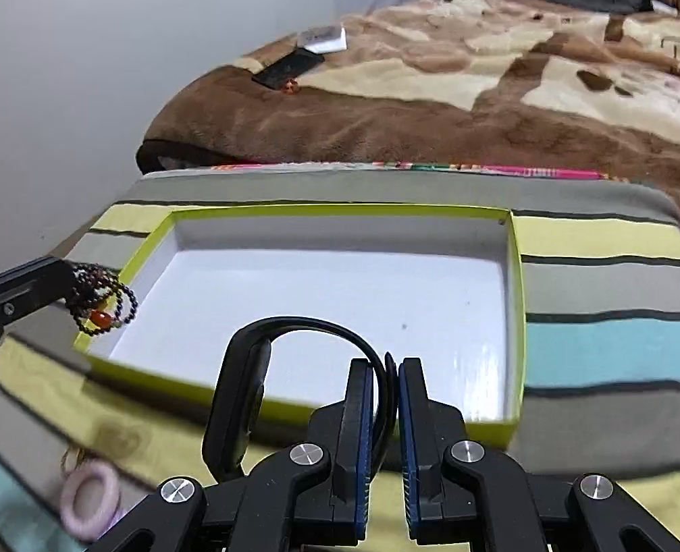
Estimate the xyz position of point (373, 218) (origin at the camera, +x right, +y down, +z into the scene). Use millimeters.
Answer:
(23, -40, 289)

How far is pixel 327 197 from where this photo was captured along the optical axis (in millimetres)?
358

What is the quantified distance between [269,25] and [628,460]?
1.90 m

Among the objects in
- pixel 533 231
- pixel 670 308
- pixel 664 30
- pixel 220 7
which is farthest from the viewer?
pixel 220 7

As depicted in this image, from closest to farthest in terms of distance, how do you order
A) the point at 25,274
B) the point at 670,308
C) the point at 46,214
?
the point at 25,274, the point at 670,308, the point at 46,214

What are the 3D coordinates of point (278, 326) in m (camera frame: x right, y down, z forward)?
(-0.020, 0.016, 0.131)

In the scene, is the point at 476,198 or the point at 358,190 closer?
the point at 476,198

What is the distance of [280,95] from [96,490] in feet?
2.36

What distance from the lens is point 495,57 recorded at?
27.56 inches

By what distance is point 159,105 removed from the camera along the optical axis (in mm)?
1397

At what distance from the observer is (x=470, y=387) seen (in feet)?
0.68

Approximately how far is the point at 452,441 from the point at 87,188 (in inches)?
63.47

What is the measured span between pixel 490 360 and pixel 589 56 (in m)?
0.83

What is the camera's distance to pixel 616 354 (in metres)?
0.19

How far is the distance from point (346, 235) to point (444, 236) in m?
0.07

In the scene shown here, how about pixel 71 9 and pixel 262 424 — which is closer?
pixel 262 424

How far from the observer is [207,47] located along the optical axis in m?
1.42

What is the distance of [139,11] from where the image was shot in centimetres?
115.0

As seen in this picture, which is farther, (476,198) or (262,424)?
(476,198)

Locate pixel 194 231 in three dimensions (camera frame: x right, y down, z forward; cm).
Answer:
(-12.6, -3.7, 34.2)

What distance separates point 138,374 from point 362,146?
0.42m

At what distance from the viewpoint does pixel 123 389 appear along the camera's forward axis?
0.25m

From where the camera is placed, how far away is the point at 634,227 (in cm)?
26.0
